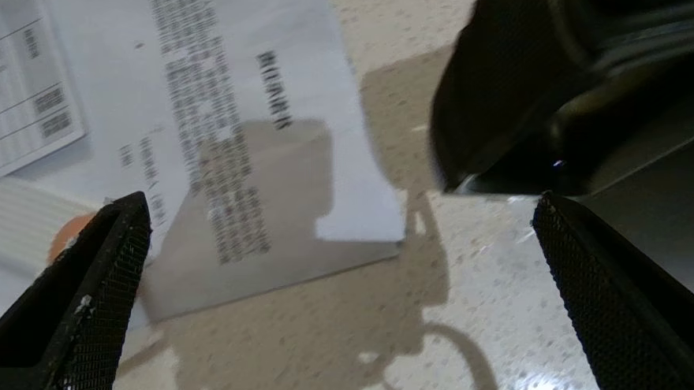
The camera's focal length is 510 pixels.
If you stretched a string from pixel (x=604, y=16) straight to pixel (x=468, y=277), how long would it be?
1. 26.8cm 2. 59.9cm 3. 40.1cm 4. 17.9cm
4
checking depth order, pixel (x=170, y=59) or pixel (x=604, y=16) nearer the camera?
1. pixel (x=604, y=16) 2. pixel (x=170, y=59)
1
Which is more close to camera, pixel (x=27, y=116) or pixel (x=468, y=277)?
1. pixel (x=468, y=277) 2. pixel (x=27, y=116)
1
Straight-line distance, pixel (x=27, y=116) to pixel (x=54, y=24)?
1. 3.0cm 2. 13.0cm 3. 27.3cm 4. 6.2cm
4
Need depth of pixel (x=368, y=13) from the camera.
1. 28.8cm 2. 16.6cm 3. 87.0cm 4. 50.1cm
1
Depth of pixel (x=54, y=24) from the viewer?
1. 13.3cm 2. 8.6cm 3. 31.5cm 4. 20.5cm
3
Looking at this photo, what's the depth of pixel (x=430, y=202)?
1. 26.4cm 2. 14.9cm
1
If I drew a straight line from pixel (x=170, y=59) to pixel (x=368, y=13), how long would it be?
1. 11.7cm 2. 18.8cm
1
